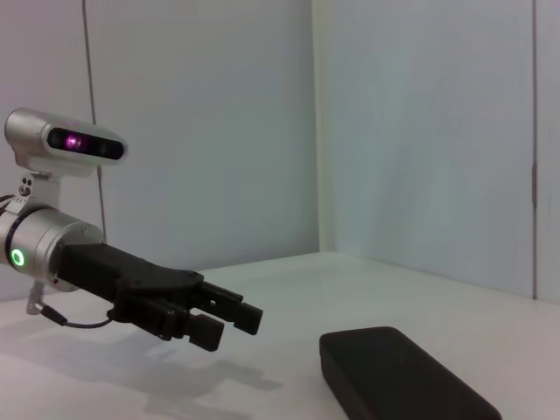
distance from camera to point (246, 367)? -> I'd say 45.4 centimeters.
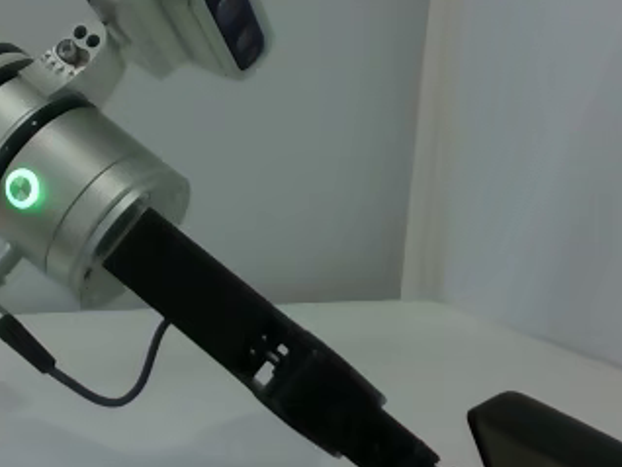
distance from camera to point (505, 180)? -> I'd say 79.9 centimeters.
